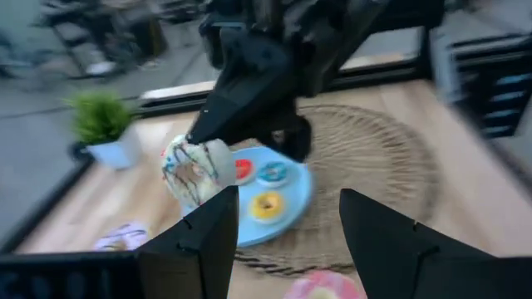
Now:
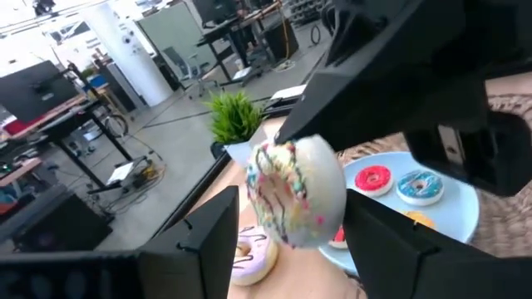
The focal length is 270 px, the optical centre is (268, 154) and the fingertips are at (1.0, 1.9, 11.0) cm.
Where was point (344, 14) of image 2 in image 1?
[229, 51]
